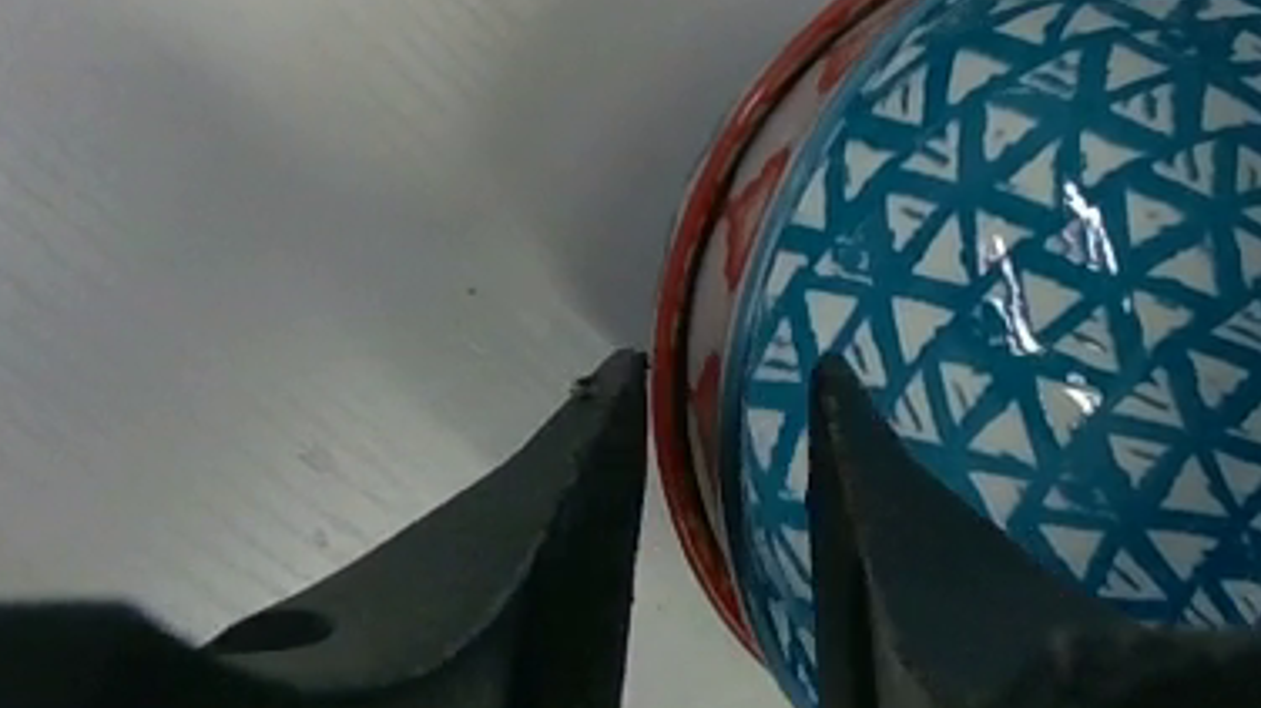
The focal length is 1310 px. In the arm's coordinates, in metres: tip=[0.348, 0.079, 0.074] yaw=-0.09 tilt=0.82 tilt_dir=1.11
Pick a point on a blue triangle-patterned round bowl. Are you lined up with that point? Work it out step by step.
Blue triangle-patterned round bowl: at (1105, 219)
Going straight down, the gripper lands at: (714, 448)
Gap right in the image ≈ 0.078 m
Gap up in the image ≈ 0.021 m
Image right, in the arm's axes = (cos(yaw), sin(yaw)) = (cos(-0.09), sin(-0.09)) = (0.996, -0.090)
Image up, in the arm's axes = (-sin(yaw), cos(yaw)) = (0.090, 0.996)
Move = gap right · image right + gap up · image up = 0.078 · (0.996, -0.090) + 0.021 · (0.090, 0.996) = (0.080, 0.014) m
New position = tip + move = (0.348, 0.079) + (0.080, 0.014) = (0.428, 0.093) m
Length of the move = √(0.080² + 0.014²) = 0.081 m
Lined up (within 0.02 m)? 0.081 ≥ 0.02, so no
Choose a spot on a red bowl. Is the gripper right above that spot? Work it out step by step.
Red bowl: at (722, 229)
Going straight down, the gripper lands at: (714, 448)
Gap right in the image ≈ 0.003 m
Gap up in the image ≈ 0.024 m
Image right, in the arm's axes = (cos(yaw), sin(yaw)) = (cos(-0.09), sin(-0.09)) = (0.996, -0.090)
Image up, in the arm's axes = (-sin(yaw), cos(yaw)) = (0.090, 0.996)
Move = gap right · image right + gap up · image up = 0.003 · (0.996, -0.090) + 0.024 · (0.090, 0.996) = (0.005, 0.024) m
New position = tip + move = (0.348, 0.079) + (0.005, 0.024) = (0.353, 0.103) m
Length of the move = √(0.005² + 0.024²) = 0.025 m
Lined up (within 0.02 m)? 0.025 ≥ 0.02, so no
